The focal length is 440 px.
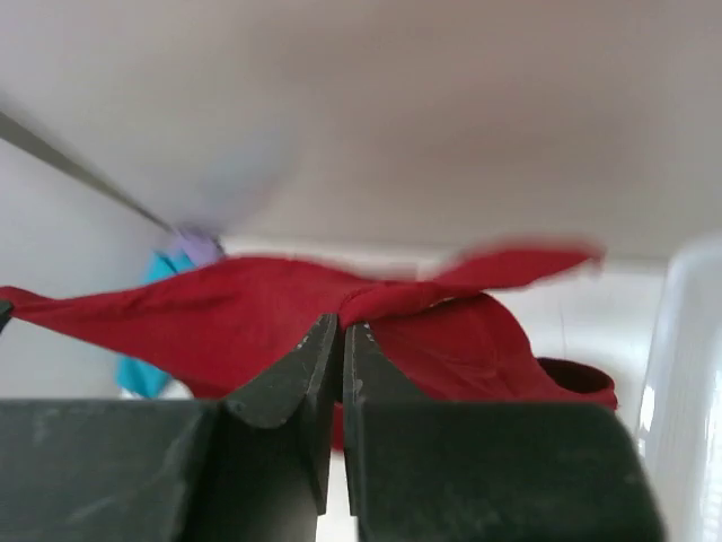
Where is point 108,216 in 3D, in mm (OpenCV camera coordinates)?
(-488, -119, 847)

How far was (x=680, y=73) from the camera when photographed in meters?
0.261

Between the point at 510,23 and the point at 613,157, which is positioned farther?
the point at 613,157

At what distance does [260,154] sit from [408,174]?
183 mm

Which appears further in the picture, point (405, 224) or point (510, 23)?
point (405, 224)

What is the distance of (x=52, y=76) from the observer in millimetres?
505

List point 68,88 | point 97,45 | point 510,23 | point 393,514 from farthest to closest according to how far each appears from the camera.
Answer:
point 68,88, point 97,45, point 510,23, point 393,514

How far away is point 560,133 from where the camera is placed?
331 millimetres

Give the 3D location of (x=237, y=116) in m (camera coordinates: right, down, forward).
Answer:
(-0.128, -0.166, 0.454)

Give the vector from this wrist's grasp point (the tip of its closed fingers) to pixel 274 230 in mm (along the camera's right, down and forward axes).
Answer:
(-140, -96, 597)

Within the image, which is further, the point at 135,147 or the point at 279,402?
the point at 135,147

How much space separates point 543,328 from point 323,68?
0.350 meters

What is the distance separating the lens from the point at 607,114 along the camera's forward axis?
0.302 m

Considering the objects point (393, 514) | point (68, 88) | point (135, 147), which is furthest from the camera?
point (135, 147)

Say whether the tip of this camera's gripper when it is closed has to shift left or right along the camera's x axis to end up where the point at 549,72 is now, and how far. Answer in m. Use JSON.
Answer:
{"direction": "right", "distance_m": 0.131}

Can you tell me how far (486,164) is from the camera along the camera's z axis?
0.390 meters

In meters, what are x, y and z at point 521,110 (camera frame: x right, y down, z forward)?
(0.118, -0.124, 0.324)

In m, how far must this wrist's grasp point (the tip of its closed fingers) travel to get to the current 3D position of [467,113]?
0.259

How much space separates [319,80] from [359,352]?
318 mm

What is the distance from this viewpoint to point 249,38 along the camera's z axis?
349 mm

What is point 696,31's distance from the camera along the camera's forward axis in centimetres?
23.8

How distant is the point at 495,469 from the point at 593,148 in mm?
364

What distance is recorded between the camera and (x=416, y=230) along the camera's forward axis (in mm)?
560

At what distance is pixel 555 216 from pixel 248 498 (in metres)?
0.434

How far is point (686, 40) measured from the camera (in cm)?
24.4

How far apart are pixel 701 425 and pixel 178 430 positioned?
464mm

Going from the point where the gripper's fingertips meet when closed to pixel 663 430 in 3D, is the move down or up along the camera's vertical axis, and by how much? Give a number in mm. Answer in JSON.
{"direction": "down", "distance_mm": 104}
